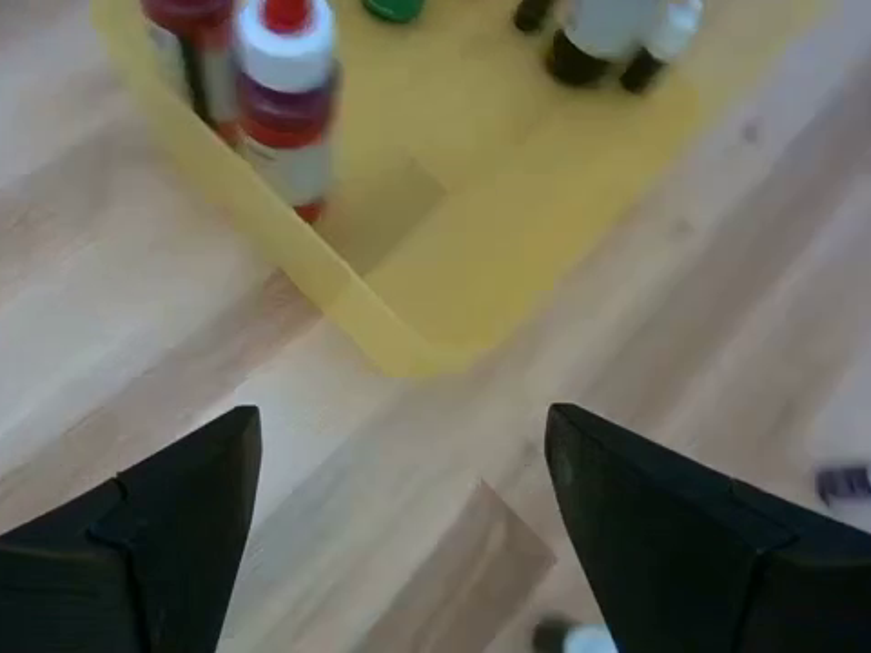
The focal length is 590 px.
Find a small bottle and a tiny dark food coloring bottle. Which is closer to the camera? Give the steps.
Small bottle: at (287, 75), depth ≈ 16.6 cm
Tiny dark food coloring bottle: at (617, 29), depth ≈ 26.7 cm
Comparison: 16.6 < 26.7
Answer: small bottle
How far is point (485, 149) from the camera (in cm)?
27.8
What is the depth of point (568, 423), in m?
0.10
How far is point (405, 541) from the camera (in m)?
0.22
